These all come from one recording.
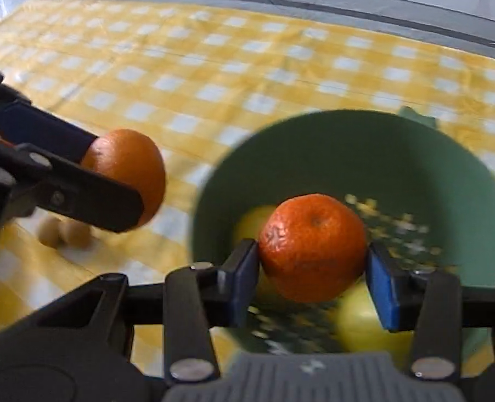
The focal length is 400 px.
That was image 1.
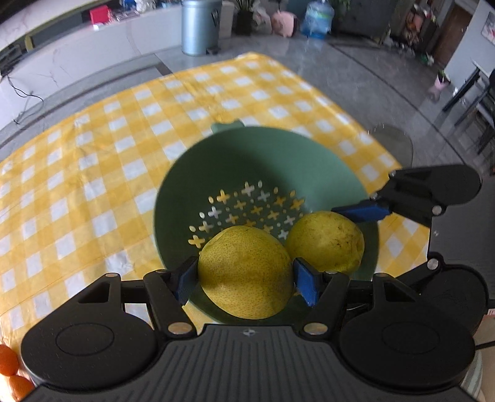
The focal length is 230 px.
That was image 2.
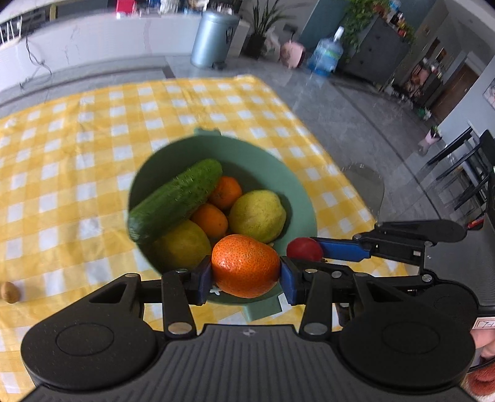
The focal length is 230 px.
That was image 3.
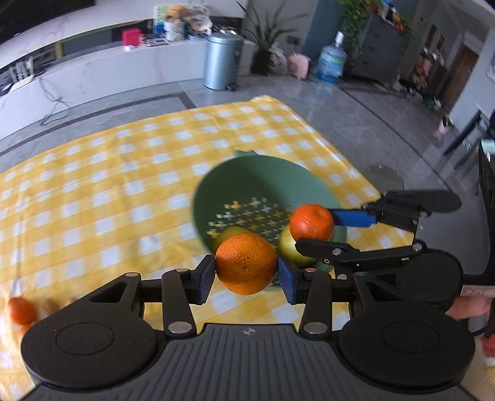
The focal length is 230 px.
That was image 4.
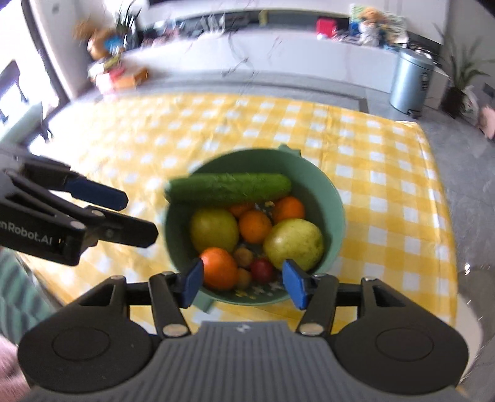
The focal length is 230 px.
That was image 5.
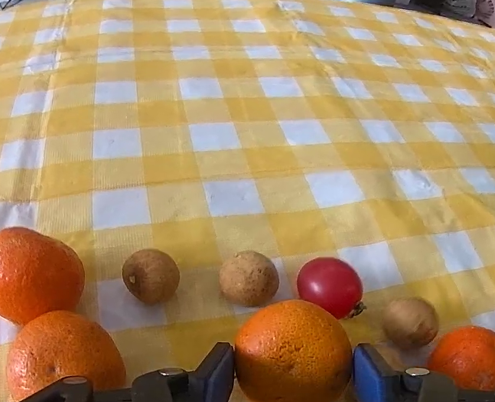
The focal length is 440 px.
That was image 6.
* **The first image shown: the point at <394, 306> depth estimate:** 9.6 cm
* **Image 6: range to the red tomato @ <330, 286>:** 19.4 cm
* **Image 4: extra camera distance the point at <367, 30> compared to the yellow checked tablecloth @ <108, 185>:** 137.5 cm
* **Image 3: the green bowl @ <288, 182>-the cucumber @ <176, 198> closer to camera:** The cucumber
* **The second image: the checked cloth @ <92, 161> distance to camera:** 27.8 cm
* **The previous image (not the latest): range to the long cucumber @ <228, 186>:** 25.5 cm
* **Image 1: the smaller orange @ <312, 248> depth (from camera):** 13.2 cm
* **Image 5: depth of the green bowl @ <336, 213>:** 24.0 cm
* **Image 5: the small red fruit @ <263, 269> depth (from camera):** 26.2 cm
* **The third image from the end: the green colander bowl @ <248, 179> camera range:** 35.1 cm
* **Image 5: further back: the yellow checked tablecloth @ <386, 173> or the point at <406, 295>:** The yellow checked tablecloth @ <386, 173>
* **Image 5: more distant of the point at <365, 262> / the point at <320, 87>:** The point at <320, 87>
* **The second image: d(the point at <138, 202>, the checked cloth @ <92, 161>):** 11.4 cm
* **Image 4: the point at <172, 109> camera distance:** 125.6 cm
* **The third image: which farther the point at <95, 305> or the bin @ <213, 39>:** The bin @ <213, 39>
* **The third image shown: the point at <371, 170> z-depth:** 72.2 cm
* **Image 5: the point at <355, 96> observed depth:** 126.4 cm
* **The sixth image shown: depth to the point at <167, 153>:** 26.8 cm
